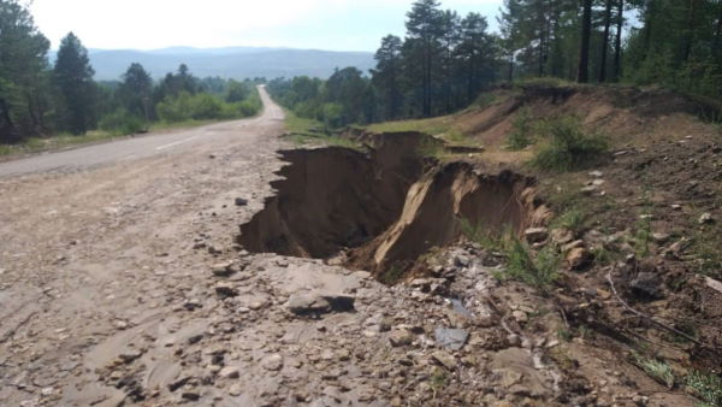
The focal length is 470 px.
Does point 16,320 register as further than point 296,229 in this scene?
No

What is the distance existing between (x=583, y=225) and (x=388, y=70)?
43414 millimetres

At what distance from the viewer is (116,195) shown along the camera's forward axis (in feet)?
29.6

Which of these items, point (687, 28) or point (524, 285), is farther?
point (687, 28)

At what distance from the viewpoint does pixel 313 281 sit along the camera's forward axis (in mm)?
5406

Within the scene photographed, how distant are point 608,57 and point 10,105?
139 feet

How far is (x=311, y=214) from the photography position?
15.3 metres

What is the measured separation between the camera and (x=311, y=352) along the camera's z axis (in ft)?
13.0

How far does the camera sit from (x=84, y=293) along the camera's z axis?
504 cm

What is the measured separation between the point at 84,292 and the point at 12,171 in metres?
8.64

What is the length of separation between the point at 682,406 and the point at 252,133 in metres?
20.7

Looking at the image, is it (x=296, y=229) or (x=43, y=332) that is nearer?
(x=43, y=332)

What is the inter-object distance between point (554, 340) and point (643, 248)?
1874 mm

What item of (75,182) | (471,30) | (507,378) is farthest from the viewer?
(471,30)

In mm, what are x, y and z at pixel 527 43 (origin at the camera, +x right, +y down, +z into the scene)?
(13208, -12636, 37250)

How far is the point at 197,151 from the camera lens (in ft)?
50.1

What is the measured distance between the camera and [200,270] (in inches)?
219

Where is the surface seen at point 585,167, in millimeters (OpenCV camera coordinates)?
(3747, -593, 7848)

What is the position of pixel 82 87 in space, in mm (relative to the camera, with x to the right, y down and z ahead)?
(-27430, -11434, 46281)

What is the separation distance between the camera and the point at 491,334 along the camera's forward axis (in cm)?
425

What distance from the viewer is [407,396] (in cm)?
343

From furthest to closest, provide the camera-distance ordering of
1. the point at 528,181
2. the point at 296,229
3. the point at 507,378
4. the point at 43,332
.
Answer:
the point at 296,229 → the point at 528,181 → the point at 43,332 → the point at 507,378

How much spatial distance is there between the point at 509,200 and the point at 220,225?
5286mm
